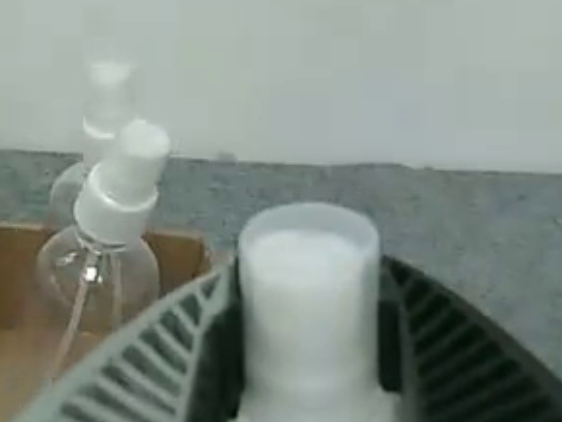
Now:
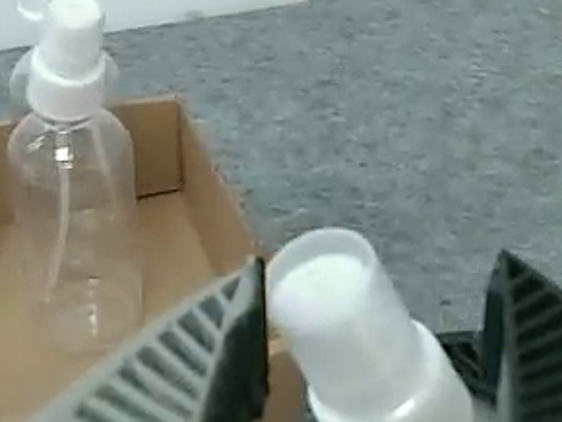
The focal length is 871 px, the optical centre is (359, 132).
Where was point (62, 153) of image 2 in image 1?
[91, 273]
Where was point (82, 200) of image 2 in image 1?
[95, 323]
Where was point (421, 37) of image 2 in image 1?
[438, 224]
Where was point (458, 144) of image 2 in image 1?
hidden
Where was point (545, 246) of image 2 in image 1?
out of view
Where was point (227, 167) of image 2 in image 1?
hidden
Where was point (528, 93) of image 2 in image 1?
[536, 302]
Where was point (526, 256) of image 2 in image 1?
out of view
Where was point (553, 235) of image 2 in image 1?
out of view
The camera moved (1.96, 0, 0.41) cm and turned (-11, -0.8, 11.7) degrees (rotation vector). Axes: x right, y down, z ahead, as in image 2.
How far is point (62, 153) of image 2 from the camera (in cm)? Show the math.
Match in image 1: (91, 273)
Lens distortion: small
Without the rotation = (91, 273) rotated by (11, 0.8, -11.7) degrees = (125, 154)
Parallax in x = 125 - 62 = 63 px
Pixels from centre = 125 - 359 = -234 px
Depth = (focal length × move right - pixels from centre × move ahead) / parallax = (871 × 1.96 - (-234) × 0.41) / 63 = (1707.16 - (-95.94)) / 63 = 1803.1 / 63 = 28.6 cm
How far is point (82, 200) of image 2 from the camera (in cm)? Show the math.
Match in image 1: (95, 323)
Lens distortion: small
Without the rotation = (95, 323) rotated by (11, 0.8, -11.7) degrees = (141, 200)
Parallax in x = 141 - 82 = 59 px
Pixels from centre = 141 - 359 = -218 px
Depth = (focal length × move right - pixels from centre × move ahead) / parallax = (871 × 1.96 - (-218) × 0.41) / 59 = (1707.16 - (-89.38)) / 59 = 1796.54 / 59 = 30.4 cm
